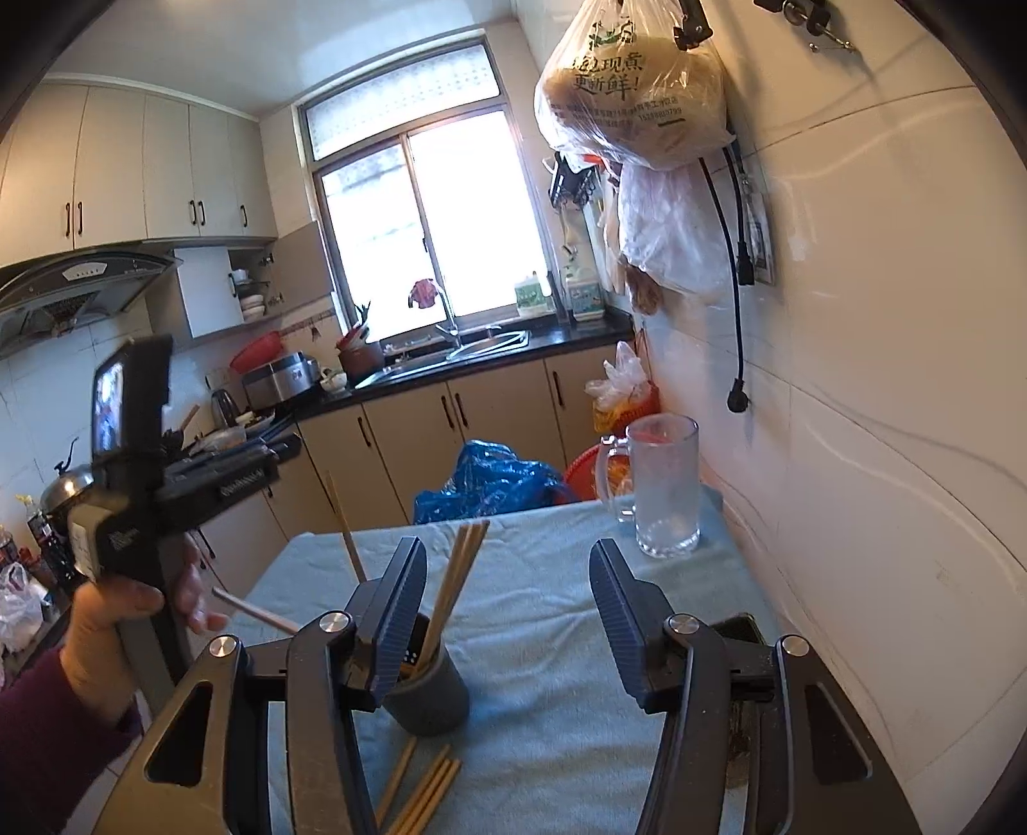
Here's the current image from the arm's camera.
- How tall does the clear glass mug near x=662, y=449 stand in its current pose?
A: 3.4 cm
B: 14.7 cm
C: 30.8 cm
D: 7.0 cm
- B
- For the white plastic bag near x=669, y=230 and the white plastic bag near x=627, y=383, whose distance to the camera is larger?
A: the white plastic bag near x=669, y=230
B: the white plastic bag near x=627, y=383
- B
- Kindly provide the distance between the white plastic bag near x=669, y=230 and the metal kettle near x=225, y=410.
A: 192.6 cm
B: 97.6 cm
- A
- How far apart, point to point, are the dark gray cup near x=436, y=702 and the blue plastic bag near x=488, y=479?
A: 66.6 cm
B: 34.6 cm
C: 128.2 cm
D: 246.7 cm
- A
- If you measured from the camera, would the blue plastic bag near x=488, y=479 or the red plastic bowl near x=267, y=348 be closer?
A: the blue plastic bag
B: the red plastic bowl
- A
